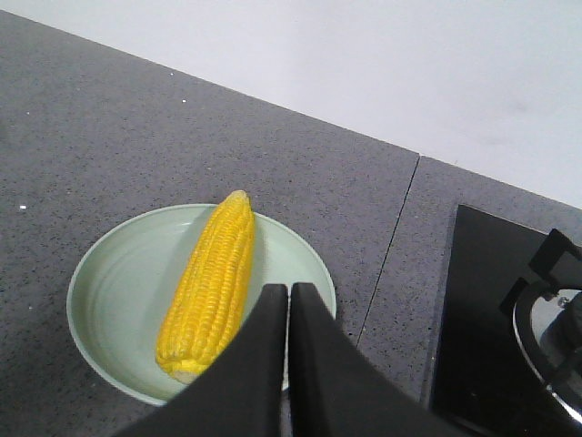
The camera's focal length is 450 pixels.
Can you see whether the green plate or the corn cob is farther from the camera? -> The green plate.
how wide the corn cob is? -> 4.7 centimetres.
